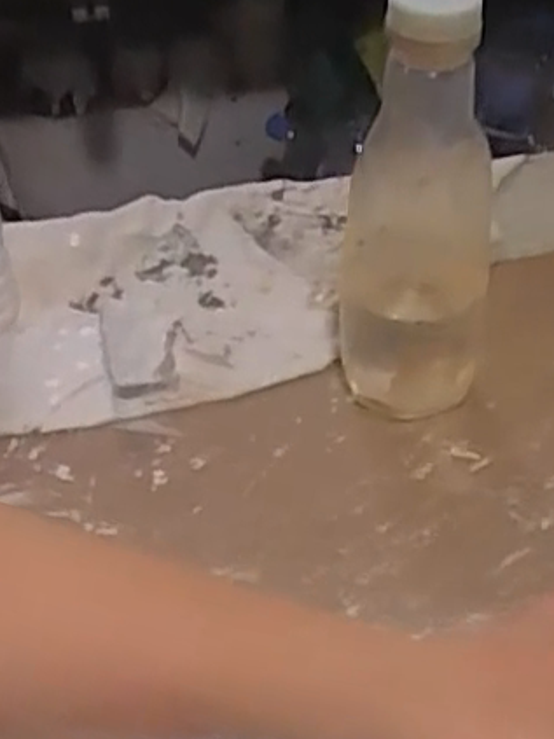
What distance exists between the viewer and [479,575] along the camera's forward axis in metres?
0.505

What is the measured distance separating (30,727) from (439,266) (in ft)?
1.049

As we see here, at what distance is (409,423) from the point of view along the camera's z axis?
58.3 centimetres

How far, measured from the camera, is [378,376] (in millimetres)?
579

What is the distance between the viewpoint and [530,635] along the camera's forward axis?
1.359ft

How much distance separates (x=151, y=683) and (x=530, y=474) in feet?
0.916

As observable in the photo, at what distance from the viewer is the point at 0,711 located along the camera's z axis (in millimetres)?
335

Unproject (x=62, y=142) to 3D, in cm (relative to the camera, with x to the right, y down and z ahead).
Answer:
(-33.8, -35.9, 172.5)

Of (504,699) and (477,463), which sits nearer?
(504,699)

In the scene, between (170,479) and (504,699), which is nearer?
(504,699)

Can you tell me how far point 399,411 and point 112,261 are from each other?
0.780ft

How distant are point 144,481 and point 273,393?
0.298ft

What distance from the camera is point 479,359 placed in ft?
1.970

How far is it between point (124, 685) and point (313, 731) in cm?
6.6

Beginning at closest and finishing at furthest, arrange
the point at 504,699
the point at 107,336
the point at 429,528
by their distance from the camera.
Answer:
the point at 504,699
the point at 429,528
the point at 107,336

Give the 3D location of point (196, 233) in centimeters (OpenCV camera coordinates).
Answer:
(-5.4, -9.2, 73.0)

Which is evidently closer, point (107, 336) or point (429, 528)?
point (429, 528)

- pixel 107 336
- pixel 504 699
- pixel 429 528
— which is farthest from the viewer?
pixel 107 336

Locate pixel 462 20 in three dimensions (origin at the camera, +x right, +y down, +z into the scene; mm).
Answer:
(77, -144, 440)

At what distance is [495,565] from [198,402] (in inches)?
7.61

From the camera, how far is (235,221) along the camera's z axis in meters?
0.742

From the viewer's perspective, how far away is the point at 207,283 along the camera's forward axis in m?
0.696

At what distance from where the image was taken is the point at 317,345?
2.035 ft
